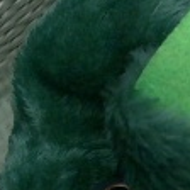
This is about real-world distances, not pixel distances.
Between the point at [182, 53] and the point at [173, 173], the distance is 1.0 inches.
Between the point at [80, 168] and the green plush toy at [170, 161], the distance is 1.4 inches.
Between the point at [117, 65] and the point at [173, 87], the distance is 0.9 inches.
